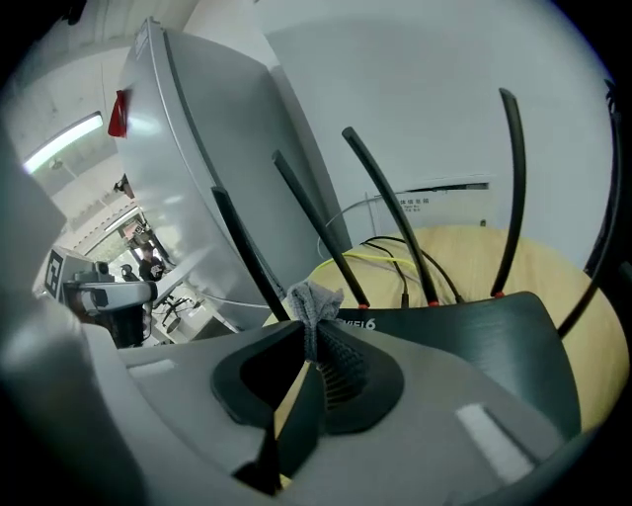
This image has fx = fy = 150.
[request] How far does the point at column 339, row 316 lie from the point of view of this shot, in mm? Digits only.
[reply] 161
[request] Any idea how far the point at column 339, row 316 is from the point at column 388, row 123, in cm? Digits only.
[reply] 39.4
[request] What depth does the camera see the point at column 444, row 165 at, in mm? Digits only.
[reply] 239
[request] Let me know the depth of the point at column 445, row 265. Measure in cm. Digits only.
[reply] 20.2
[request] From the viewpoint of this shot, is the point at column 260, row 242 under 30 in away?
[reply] Yes.
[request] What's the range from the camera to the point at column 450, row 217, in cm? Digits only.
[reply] 27.2
